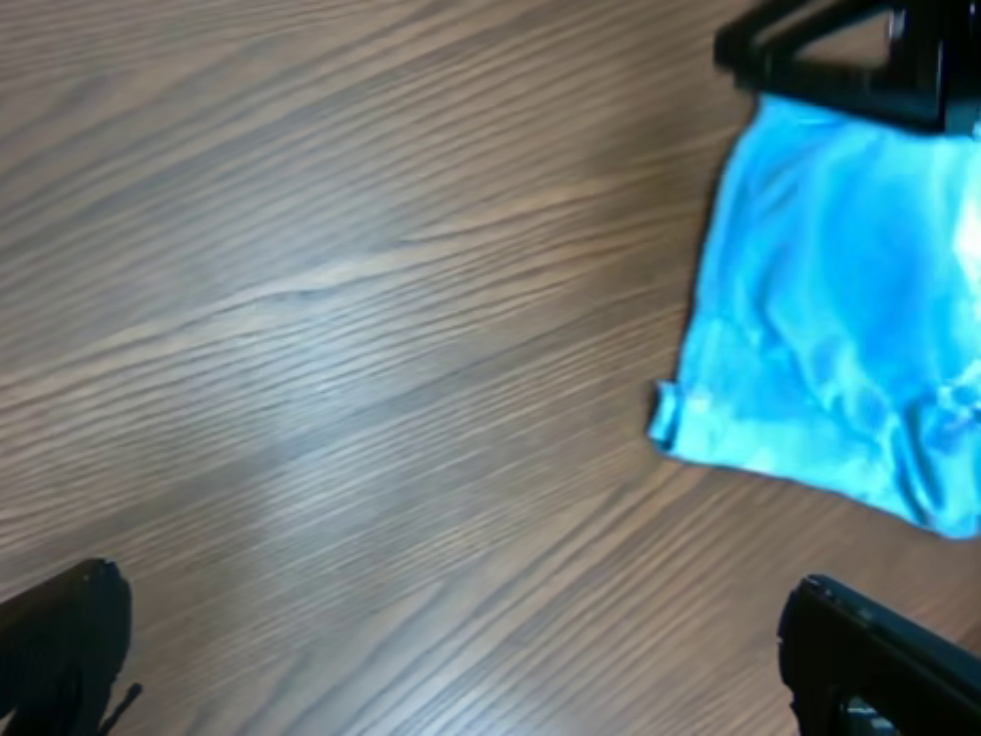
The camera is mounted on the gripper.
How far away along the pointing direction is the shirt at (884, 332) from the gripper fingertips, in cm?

29.7 cm ahead.

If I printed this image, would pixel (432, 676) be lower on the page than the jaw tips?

Yes.

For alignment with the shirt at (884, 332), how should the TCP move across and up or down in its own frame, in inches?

Shift 9.8 in right and 3.7 in down.

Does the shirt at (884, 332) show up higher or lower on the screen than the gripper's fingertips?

In the 2D image, the shirt at (884, 332) appears higher than the gripper's fingertips.

